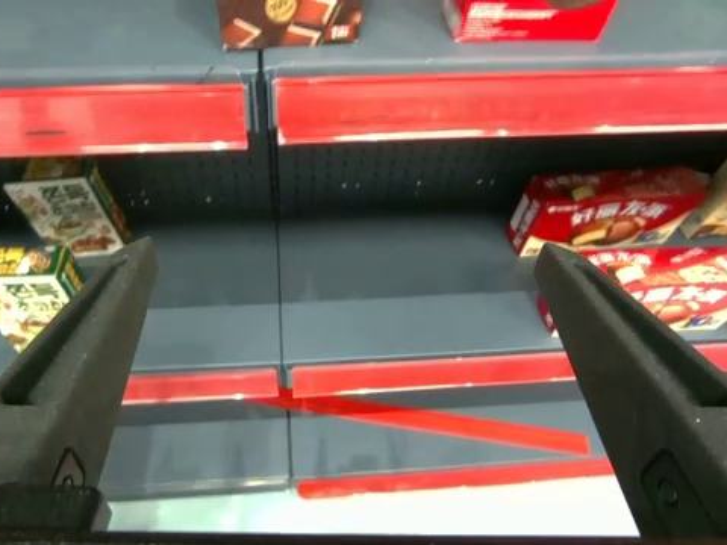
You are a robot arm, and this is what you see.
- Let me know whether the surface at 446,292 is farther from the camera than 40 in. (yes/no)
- no
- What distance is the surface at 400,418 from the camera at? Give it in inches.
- approx. 39.9 in
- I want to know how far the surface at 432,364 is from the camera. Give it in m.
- approx. 0.689 m
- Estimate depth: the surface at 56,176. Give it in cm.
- approx. 59.3 cm
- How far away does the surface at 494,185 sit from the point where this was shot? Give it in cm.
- approx. 83.8 cm
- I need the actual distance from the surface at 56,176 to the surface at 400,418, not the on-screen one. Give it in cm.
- approx. 73.5 cm
